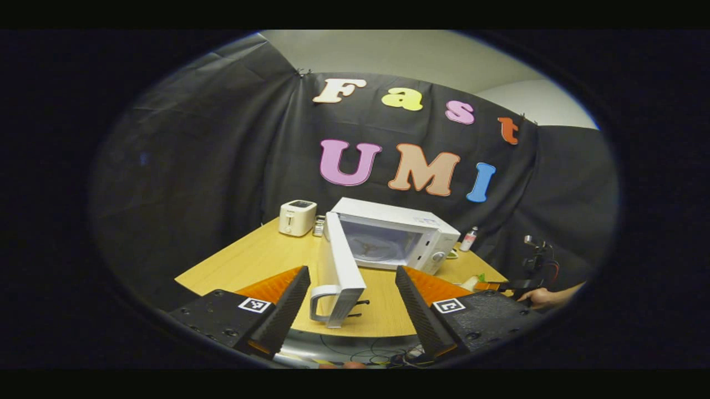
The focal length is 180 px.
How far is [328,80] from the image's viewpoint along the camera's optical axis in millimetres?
725

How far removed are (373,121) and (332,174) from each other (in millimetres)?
370

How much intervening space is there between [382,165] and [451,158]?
1.249 feet

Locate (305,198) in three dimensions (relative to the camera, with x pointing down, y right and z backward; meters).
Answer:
(-0.032, -0.278, -0.918)

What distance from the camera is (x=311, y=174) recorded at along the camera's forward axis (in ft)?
2.898

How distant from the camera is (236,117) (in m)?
0.578

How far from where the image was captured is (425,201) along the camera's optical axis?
88.0cm

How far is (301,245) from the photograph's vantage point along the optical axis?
2.261 ft

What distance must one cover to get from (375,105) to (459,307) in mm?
936

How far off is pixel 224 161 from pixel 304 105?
1.692 feet

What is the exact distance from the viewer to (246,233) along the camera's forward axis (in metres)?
0.854

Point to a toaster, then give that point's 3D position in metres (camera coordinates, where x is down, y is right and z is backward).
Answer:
[297,217], at (0.068, -0.254, -0.719)

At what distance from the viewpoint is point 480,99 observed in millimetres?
675

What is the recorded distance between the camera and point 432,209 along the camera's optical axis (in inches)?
35.01

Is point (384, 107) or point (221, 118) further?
point (384, 107)

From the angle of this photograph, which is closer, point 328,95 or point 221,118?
point 221,118

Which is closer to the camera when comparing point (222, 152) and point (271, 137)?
point (222, 152)

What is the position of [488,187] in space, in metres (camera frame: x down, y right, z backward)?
(-0.105, 0.743, -0.791)

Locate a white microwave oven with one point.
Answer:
[396,235]
